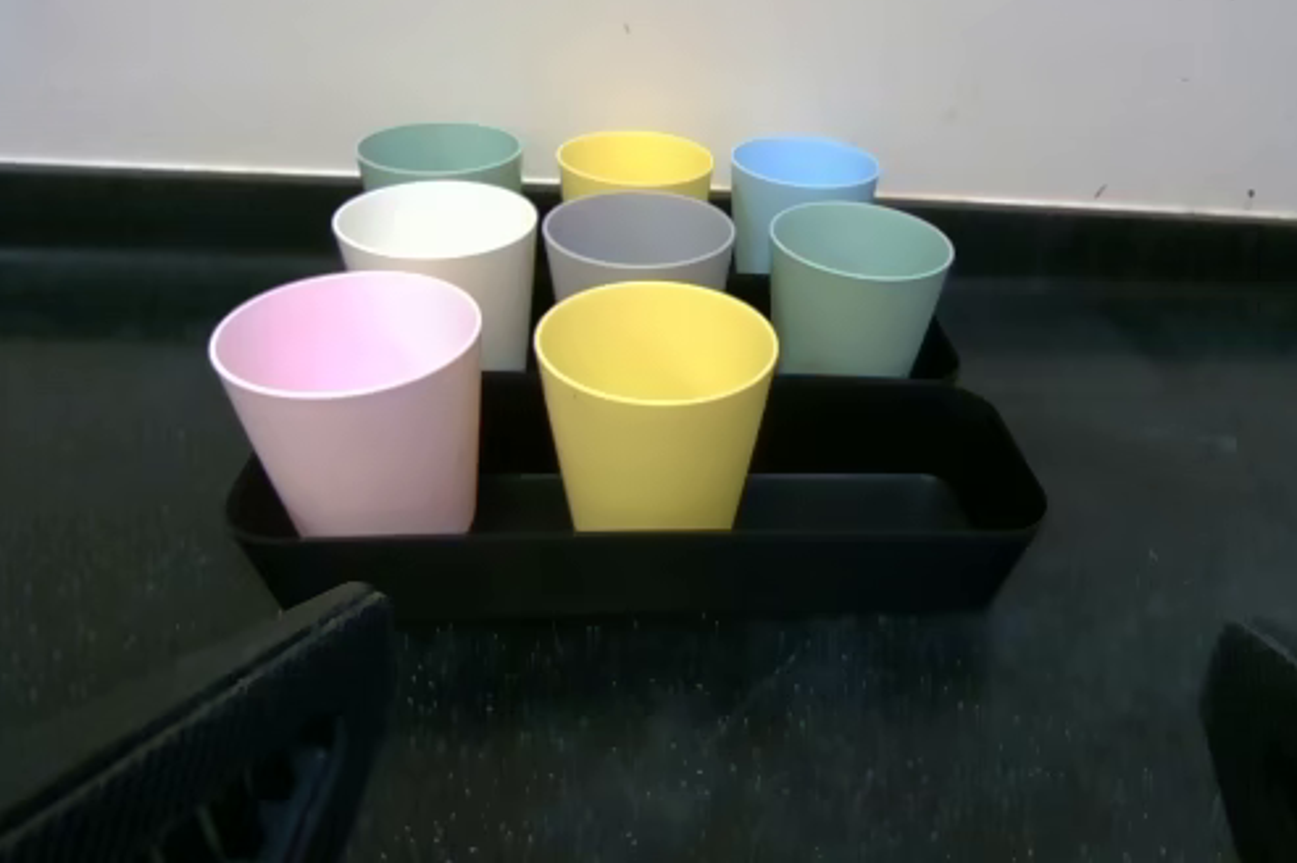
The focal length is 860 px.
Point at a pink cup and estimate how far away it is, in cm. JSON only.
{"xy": [351, 401], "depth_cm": 23.2}
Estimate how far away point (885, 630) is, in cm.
29.0
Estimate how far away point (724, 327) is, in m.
0.293
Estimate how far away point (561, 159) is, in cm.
39.8
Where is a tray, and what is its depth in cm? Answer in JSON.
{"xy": [719, 564], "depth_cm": 27.2}
